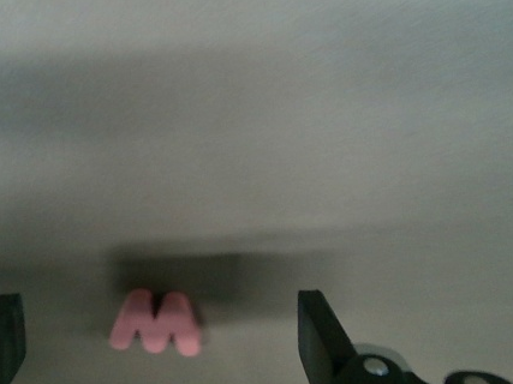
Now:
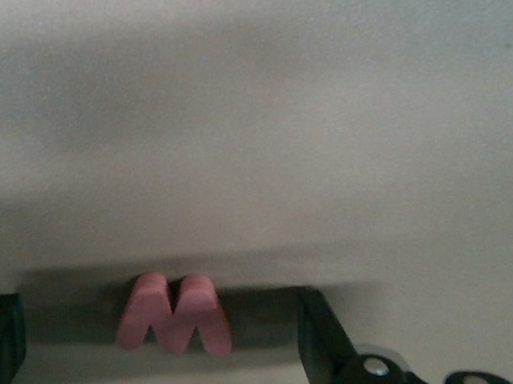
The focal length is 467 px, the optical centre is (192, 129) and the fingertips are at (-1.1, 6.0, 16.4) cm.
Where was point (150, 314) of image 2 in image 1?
[136, 320]
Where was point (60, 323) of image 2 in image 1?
[63, 320]
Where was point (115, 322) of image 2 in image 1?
[109, 323]
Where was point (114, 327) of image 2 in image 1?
[109, 327]
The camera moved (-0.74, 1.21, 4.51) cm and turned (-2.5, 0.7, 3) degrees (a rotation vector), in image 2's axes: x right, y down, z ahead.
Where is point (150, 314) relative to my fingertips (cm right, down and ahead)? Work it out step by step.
Same point in image 1: (136, 320)
Lens distortion: small
Without the rotation = (136, 320) rotated by (2.5, -0.7, -3) degrees = (141, 300)
Shift in y = 300 - 314 = -14 px
Pixels from centre = 300 - 129 = 171 px
Depth = (focal length * move down - pixels from centre * move ahead) / shift = (467 * 1.21 - 171 * 4.51) / (-14) = (565.07 - 771.21) / (-14) = -206.14 / (-14) = 14.7 cm
Right of the camera = (x - centre x) * depth / focal length = (150 - 192) * 14.7 / 467 = -1.3 cm
Down from the camera = (y - centre y) * depth / focal length = (314 - 129) * 14.7 / 467 = 5.8 cm
From the fingertips = (right, down, depth) - fingertips = (-1.3, 5.8, 14.7) - (-1.1, 6.0, 16.4) = (-0.2, -0.2, -1.7) cm
Between the fingers? yes
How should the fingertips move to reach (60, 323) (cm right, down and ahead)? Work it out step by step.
Same point in image 1: (63, 320)
Lens distortion: small, but there's too little parallax to triangulate reliably
Depth ≈ 15.0 cm
Right of the camera = (x - centre x) * depth / focal length = (60 - 192) * 15.0 / 467 = -4.2 cm
Down from the camera = (y - centre y) * depth / focal length = (323 - 129) * 15.0 / 467 = 6.2 cm
From the fingertips = (right, down, depth) - fingertips = (-4.2, 6.2, 15.0) - (-1.1, 6.0, 16.4) = (-3.1, 0.2, -1.4) cm
Between the fingers? maybe
